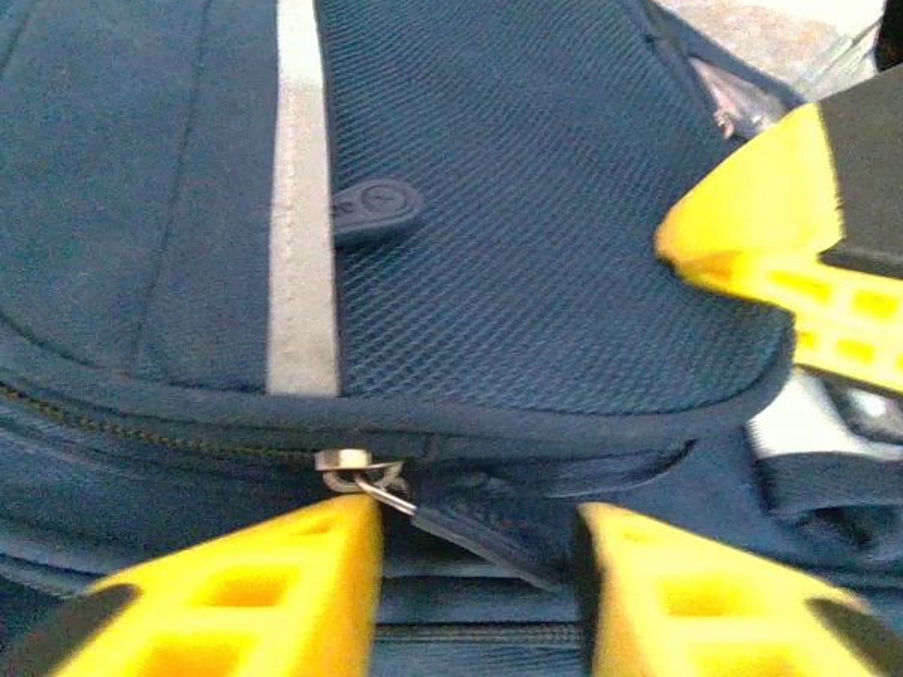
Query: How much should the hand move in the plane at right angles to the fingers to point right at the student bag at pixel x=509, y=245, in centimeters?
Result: right: 0.6 cm; up: 3.5 cm
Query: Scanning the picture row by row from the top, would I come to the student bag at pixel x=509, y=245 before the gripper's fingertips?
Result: yes
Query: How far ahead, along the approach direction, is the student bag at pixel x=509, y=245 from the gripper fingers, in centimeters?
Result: approximately 4.0 cm
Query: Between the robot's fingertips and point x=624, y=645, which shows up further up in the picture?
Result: the robot's fingertips
